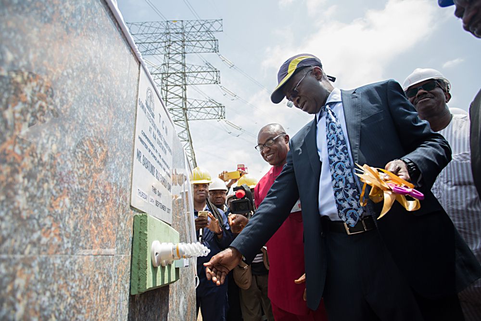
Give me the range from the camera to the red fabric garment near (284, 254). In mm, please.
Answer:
1899 mm.
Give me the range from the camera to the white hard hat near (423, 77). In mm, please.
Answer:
1992 mm.
